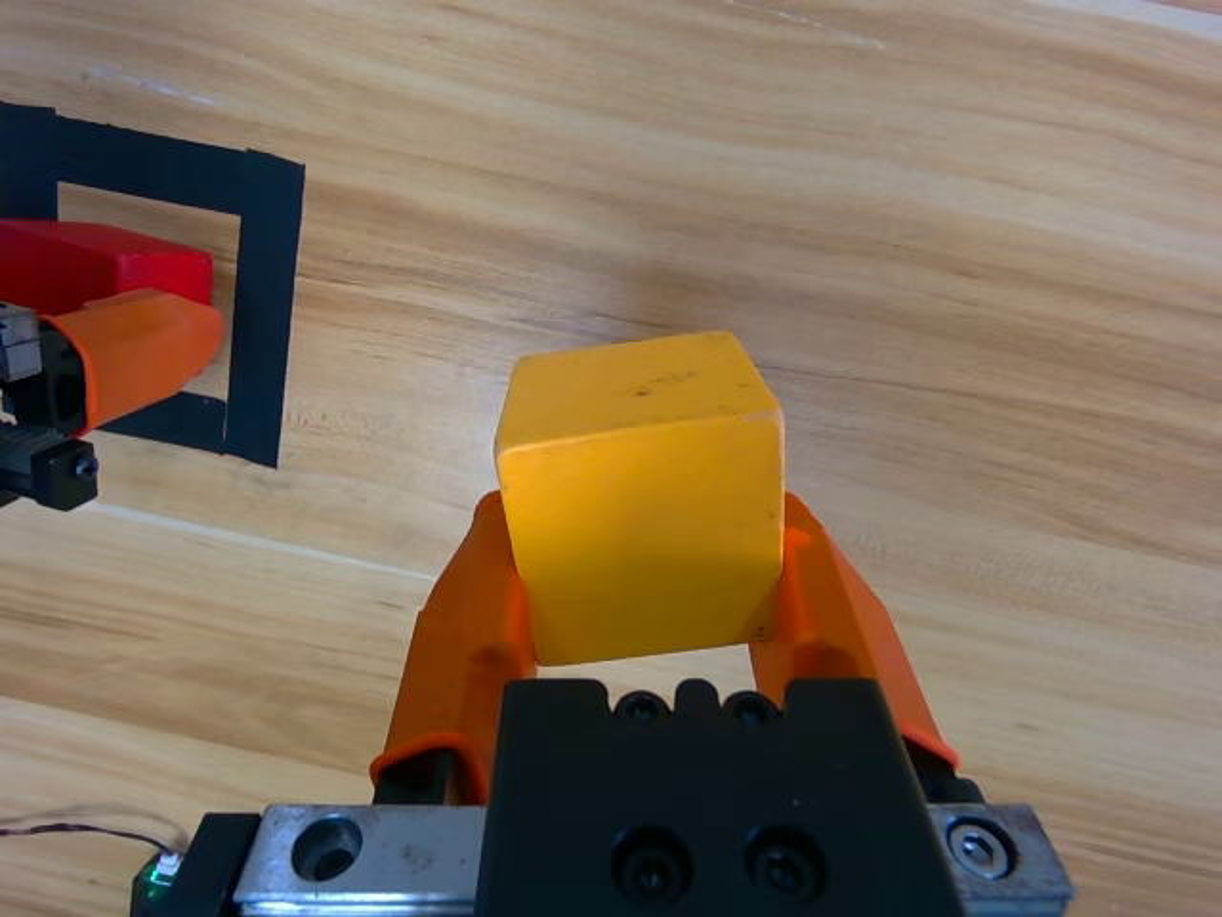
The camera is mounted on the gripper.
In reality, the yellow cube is 42 mm wide.
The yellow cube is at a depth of 110 mm.
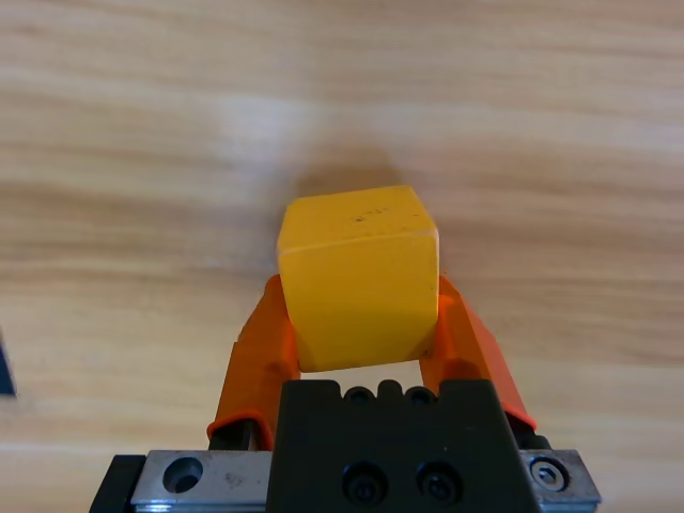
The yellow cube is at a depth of 110 mm.
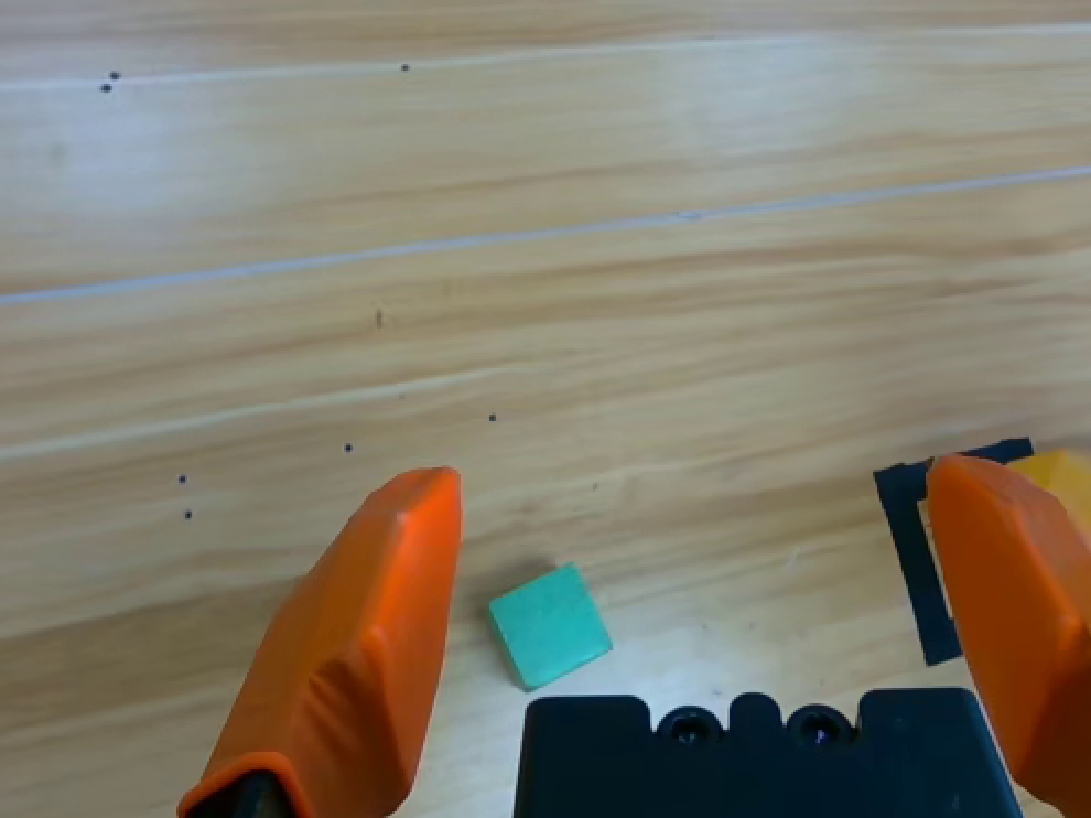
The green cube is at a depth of 361 mm.
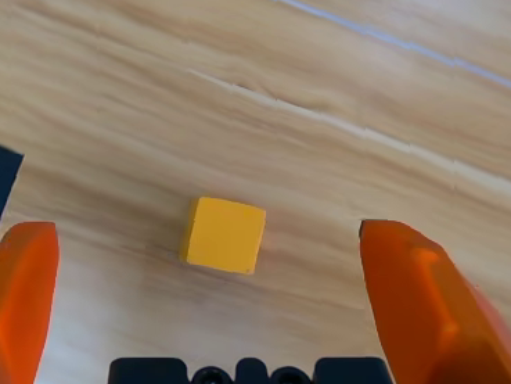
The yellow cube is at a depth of 305 mm.
